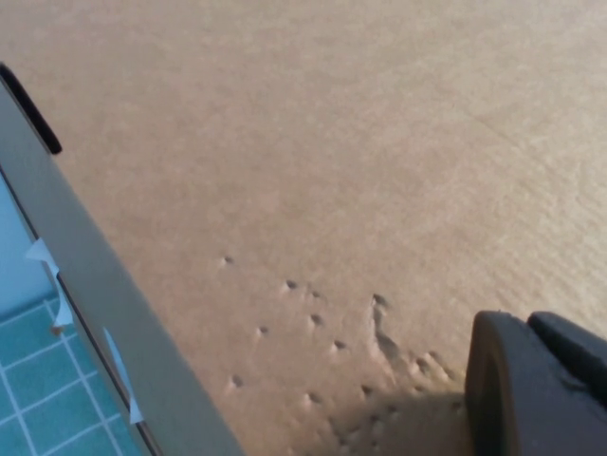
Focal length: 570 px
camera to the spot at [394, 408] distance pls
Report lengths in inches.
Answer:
4.5 inches
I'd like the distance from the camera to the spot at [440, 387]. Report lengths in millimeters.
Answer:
119 millimeters
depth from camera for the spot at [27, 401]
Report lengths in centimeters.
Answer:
41.5 centimeters
